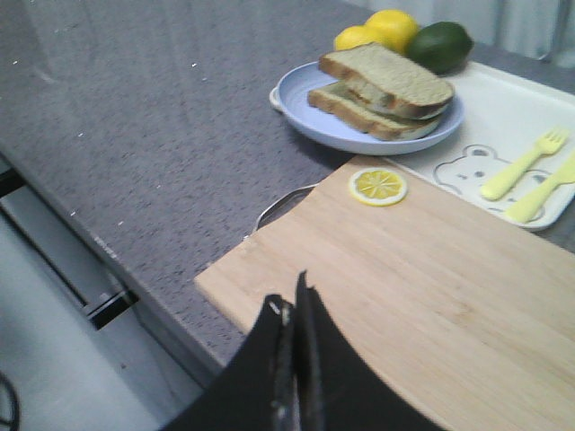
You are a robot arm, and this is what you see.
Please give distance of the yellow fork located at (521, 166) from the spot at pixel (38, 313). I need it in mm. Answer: approx 1455 mm
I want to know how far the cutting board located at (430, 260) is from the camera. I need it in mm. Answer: Close to 380 mm.
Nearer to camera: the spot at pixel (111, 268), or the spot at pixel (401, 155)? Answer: Looks like the spot at pixel (111, 268).
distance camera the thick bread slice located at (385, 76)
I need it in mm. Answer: Looks like 505 mm.
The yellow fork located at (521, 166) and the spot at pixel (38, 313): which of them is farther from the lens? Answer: The spot at pixel (38, 313), I'd say.
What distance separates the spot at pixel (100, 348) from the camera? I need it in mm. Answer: About 1324 mm from the camera.
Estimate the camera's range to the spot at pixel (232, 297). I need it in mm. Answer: Roughly 361 mm from the viewpoint.
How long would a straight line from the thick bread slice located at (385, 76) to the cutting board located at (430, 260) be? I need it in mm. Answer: They're about 230 mm apart.
